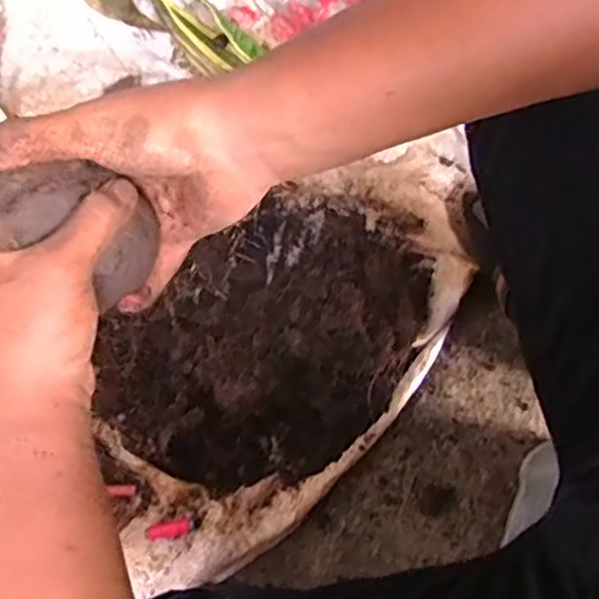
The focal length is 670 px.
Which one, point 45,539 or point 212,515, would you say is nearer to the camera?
point 45,539

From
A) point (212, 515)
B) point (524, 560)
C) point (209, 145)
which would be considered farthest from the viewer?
point (212, 515)

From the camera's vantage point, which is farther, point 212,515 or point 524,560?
point 212,515

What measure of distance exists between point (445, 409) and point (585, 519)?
30.7cm

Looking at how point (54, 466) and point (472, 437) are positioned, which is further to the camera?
point (472, 437)

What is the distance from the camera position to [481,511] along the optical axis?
770 millimetres

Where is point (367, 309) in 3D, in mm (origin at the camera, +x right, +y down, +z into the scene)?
(80, 11, 781)

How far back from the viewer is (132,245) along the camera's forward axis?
353mm

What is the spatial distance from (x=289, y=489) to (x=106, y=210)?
0.531 meters

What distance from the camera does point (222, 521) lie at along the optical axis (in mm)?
755

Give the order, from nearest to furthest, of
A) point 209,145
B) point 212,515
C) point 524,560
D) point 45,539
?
1. point 45,539
2. point 209,145
3. point 524,560
4. point 212,515

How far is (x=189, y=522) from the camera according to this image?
2.516 feet

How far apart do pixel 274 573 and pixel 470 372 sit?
0.330 m

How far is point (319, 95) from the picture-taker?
0.309 metres

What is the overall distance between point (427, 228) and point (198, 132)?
1.754 feet

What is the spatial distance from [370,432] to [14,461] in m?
0.535

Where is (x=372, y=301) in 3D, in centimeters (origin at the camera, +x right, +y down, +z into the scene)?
(8.7, 0.2, 78.7)

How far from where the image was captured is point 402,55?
0.299 m

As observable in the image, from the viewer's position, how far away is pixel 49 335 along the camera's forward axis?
1.004ft

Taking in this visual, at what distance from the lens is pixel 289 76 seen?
0.310 meters

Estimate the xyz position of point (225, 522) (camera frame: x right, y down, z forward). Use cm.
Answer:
(-8.2, 24.9, 75.6)

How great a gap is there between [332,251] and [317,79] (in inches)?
20.19

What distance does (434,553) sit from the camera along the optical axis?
75.8cm
